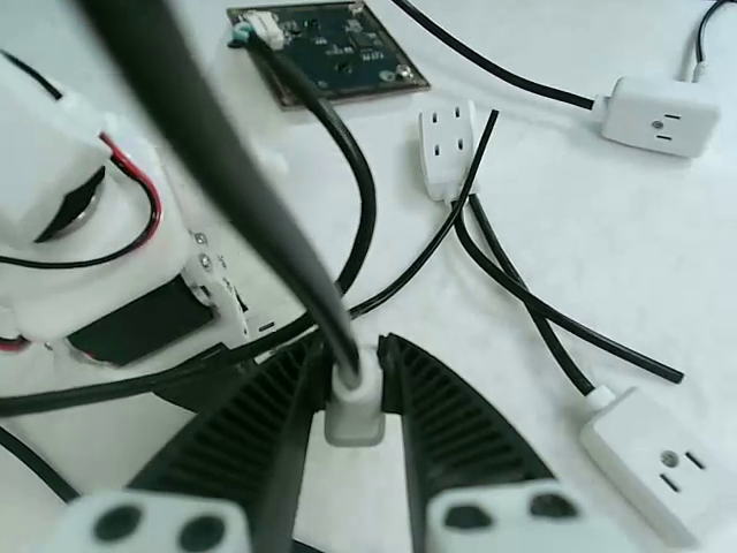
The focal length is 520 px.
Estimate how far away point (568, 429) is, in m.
0.196
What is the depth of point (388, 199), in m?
0.267
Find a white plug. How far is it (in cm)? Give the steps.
Position in the image: (351, 418)
Edge pixels: (331, 396), (381, 396)
Size in the image = 381 - 331 = 50 px
Real size ≈ 1.2 cm
Distance = focal length × real size / size in the image = 520 × 1.2 / 50 = 12.5 cm
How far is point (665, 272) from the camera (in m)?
0.228
